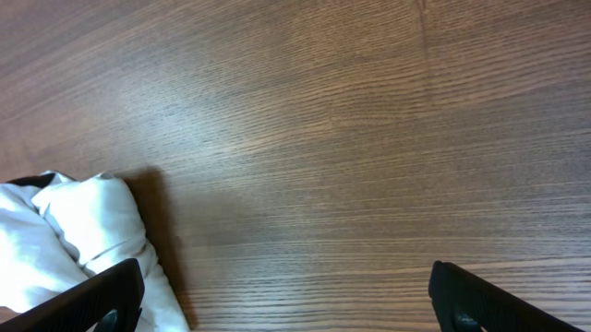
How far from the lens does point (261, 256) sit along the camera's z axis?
0.925 feet

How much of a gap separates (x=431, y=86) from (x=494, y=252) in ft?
0.433

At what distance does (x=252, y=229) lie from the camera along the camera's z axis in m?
0.280

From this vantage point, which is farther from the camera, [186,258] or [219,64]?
[186,258]

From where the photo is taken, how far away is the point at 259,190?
0.889 feet

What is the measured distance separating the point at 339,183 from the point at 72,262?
0.263m

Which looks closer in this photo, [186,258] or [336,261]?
[336,261]

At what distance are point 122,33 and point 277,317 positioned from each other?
1.029 feet

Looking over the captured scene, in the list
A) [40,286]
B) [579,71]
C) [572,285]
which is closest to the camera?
[579,71]

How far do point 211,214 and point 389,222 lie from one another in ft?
0.538

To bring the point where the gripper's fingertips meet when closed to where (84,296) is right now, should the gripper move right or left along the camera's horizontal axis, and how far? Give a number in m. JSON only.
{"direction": "left", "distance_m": 0.048}

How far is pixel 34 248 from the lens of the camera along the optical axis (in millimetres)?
269

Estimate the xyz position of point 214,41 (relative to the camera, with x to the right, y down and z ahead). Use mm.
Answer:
(-68, -107, 260)

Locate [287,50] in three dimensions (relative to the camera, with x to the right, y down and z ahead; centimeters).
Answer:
(-0.4, -9.3, 24.2)

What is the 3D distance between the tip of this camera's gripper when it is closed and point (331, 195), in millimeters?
161

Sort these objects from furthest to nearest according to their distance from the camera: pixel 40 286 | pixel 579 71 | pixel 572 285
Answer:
pixel 40 286 → pixel 572 285 → pixel 579 71

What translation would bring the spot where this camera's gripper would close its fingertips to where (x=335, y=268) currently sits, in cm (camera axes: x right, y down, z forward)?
(3.8, 5.6, 16.7)

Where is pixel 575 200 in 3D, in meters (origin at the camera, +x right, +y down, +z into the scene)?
(0.192, 0.024, 0.201)

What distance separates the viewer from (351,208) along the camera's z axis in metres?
0.248

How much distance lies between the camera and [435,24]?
208 millimetres

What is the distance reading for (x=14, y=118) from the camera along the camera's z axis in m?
0.353

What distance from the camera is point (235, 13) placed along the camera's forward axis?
250mm

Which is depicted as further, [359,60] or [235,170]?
[235,170]

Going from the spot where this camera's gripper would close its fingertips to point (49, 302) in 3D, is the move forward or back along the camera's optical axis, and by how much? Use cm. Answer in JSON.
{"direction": "back", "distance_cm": 3.0}

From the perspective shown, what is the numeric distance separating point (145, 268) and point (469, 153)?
12.10 inches

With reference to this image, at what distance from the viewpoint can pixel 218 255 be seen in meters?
0.297

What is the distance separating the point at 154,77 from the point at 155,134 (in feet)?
0.180
